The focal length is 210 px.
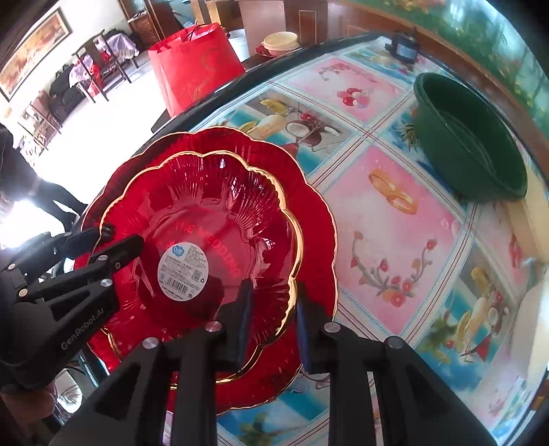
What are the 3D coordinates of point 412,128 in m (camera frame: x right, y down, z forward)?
(0.181, -0.135, 0.205)

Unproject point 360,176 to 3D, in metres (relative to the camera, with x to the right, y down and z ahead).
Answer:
(0.085, -0.054, 0.188)

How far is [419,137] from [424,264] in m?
0.146

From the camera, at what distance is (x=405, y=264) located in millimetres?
159

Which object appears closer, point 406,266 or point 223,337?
point 223,337

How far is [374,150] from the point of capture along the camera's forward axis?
19.6 cm

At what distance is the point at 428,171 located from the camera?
7.26 inches

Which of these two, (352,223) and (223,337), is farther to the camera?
(352,223)

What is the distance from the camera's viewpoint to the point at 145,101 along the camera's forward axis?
1447mm

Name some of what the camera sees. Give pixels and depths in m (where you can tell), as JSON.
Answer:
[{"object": "fruit-patterned tablecloth", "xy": [395, 220], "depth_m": 0.172}, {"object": "larger plate", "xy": [312, 220]}]

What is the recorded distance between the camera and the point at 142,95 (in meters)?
1.512

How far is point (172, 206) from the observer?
0.535 feet

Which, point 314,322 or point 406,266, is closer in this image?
point 314,322

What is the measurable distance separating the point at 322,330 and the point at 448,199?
0.698ft

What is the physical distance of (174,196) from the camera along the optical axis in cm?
16.2

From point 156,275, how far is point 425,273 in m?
0.235

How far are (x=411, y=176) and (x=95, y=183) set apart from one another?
1.858 metres

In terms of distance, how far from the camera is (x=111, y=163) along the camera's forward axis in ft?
4.034
